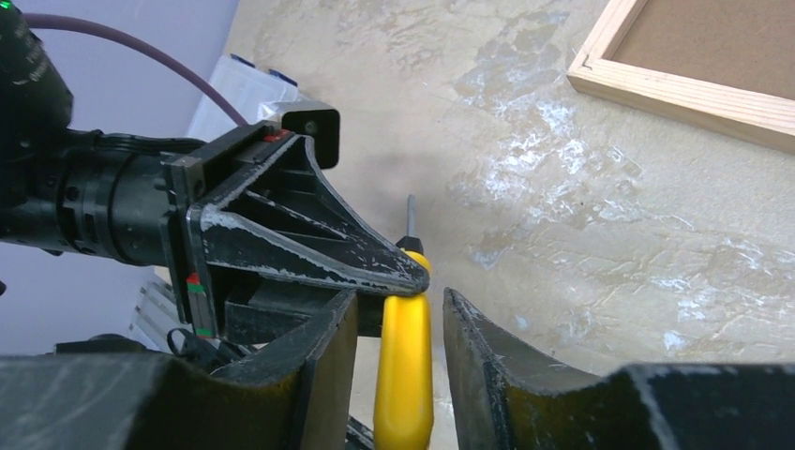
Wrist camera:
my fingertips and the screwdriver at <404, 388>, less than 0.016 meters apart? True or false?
false

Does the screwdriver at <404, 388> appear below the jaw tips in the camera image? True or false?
true

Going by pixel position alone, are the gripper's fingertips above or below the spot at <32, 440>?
above

